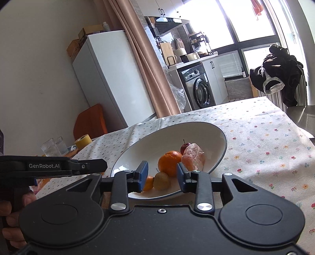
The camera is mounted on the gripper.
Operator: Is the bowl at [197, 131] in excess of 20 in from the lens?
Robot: no
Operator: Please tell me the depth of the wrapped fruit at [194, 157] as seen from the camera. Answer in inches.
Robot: 7.9 in.
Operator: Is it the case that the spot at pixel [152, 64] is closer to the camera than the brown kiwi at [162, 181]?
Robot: no
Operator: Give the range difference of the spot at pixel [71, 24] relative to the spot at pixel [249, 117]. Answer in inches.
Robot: Roughly 33.9 in farther from the camera.
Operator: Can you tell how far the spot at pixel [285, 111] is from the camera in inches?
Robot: About 32.4 in.
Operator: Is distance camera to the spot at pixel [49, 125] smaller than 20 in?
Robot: no
